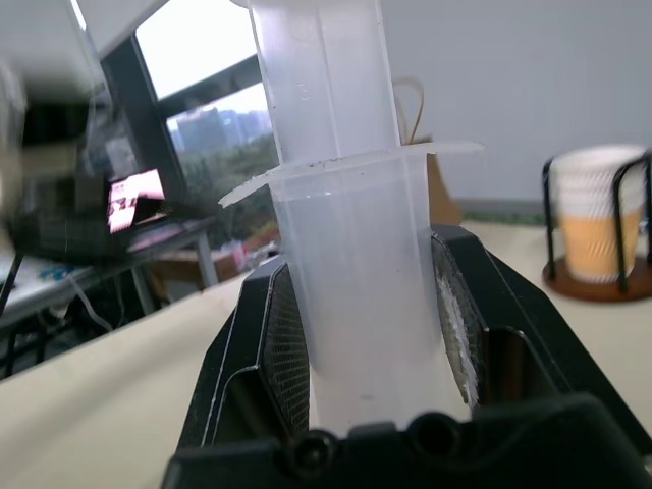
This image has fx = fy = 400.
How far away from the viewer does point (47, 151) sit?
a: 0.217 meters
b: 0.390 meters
a
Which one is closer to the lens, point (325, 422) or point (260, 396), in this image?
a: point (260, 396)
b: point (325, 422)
a
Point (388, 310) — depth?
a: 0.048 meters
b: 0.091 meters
b
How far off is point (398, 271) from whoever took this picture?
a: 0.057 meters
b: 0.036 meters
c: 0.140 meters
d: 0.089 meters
d
